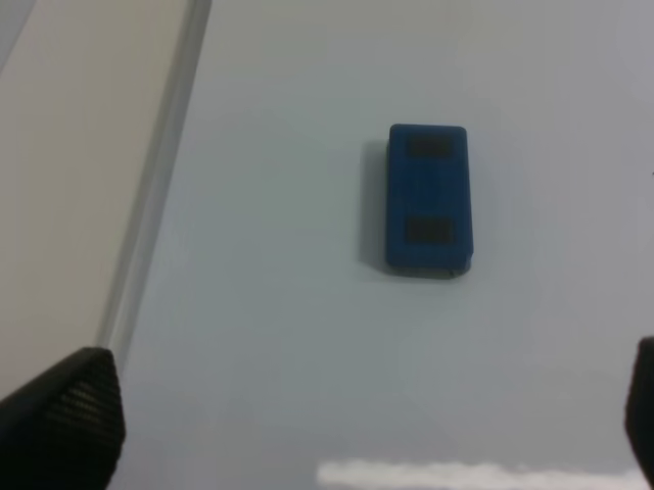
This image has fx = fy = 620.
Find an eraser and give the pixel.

column 429, row 199

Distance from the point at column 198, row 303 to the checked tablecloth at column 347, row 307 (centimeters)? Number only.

not in view

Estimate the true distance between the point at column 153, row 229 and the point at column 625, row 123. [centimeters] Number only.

35.9

